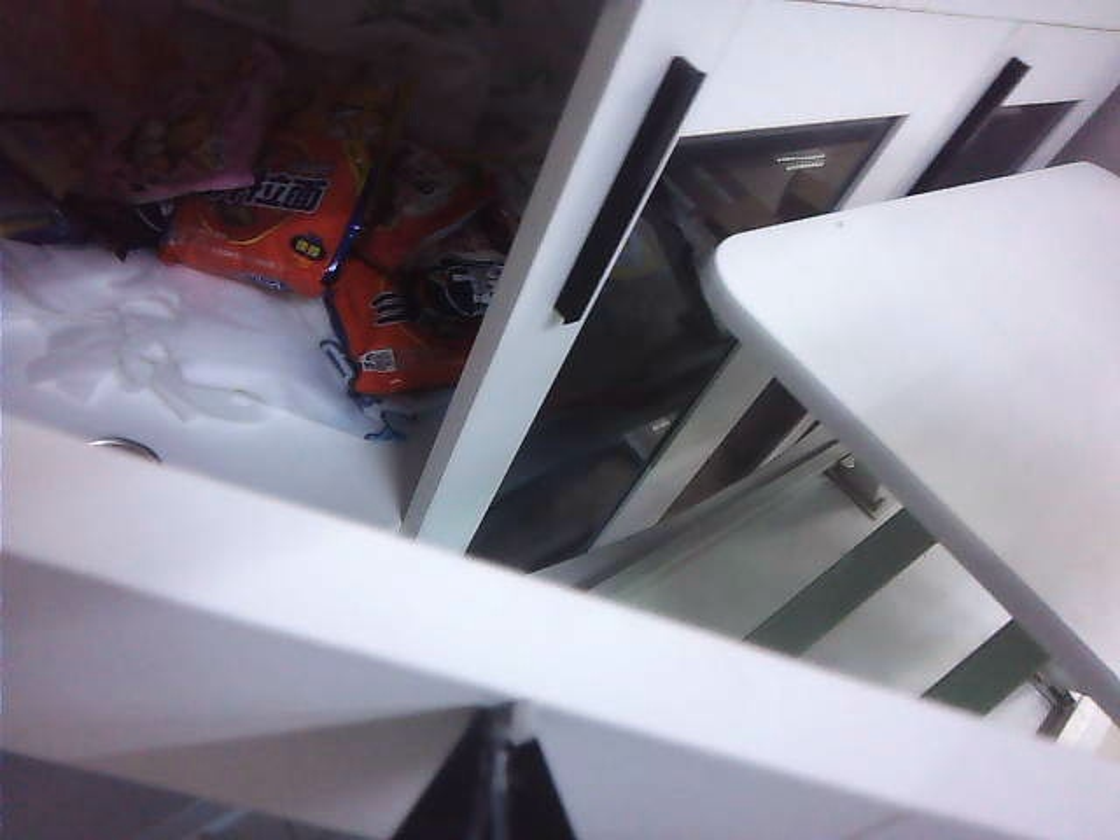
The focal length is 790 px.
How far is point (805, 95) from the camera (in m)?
0.444
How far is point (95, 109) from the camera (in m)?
0.665
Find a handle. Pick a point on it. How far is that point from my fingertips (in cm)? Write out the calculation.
Where the fingertips would meet: pixel (497, 740), depth ≈ 9.5 cm
Handle: pixel (655, 139), depth ≈ 36.1 cm
Forward = object depth - fingertip depth = 36.1 - 9.5 = 26.6 cm
Right of the fingertips ≈ 4.6 cm
Down from the fingertips ≈ -16.6 cm
Total distance = sqrt(forward^2 + right^2 + down^2) = sqrt(26.6^2 + 4.6^2 + (-16.6)^2) = 31.7 cm
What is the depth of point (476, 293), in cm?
63.8
